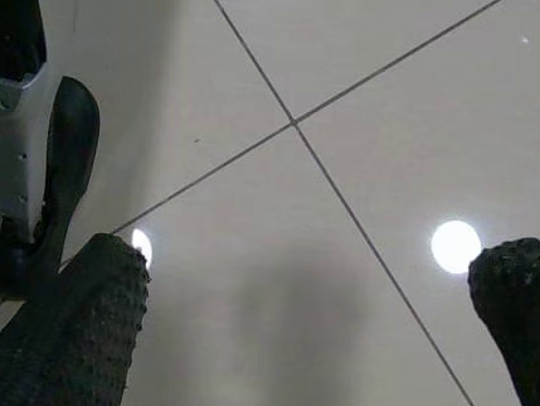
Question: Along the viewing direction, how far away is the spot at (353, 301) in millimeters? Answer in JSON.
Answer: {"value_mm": 543}

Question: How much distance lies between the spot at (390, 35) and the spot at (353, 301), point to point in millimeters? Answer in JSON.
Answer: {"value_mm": 296}

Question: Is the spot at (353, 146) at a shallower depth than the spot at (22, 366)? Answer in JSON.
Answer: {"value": false}

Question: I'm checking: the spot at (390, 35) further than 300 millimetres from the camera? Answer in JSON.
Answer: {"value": true}

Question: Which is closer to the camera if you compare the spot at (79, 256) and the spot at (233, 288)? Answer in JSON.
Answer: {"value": "spot at (79, 256)"}

